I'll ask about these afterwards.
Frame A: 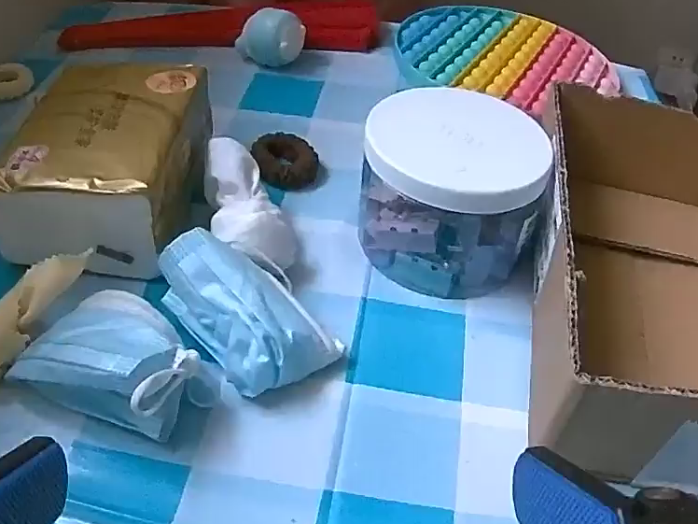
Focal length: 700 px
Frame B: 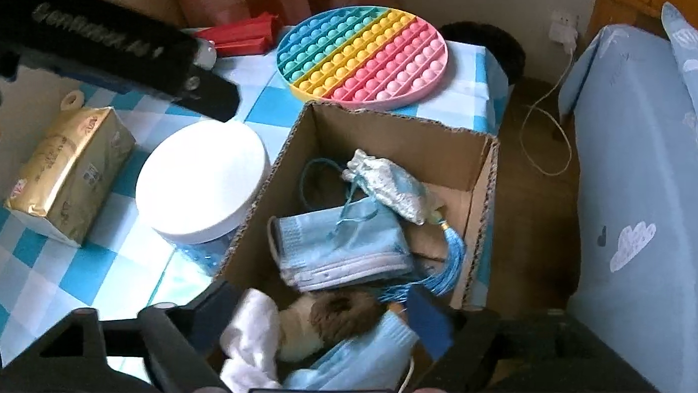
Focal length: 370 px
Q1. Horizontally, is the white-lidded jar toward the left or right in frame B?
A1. left

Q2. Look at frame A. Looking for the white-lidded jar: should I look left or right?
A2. right

